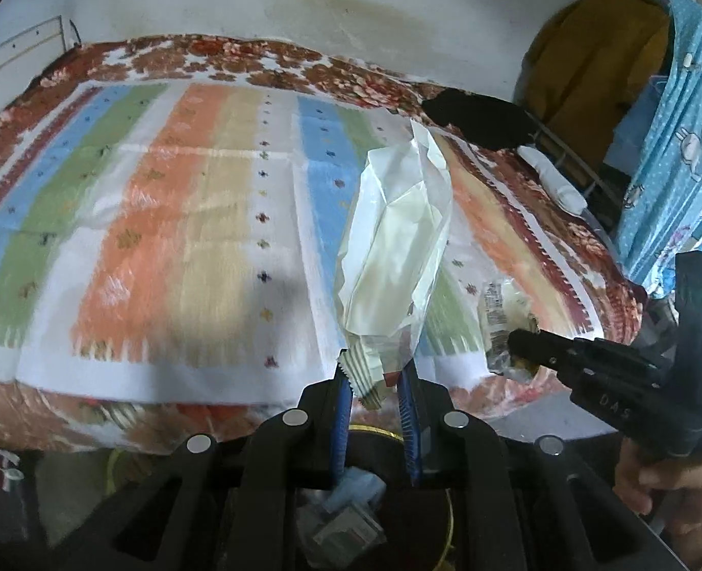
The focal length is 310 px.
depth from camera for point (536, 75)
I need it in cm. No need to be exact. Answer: About 101 cm
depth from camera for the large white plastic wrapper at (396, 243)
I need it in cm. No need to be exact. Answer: About 11 cm
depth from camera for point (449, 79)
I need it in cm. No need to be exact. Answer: About 114 cm
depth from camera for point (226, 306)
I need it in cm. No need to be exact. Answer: About 33 cm
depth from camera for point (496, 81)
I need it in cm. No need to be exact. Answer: About 115 cm
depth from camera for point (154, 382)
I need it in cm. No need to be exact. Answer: About 25 cm
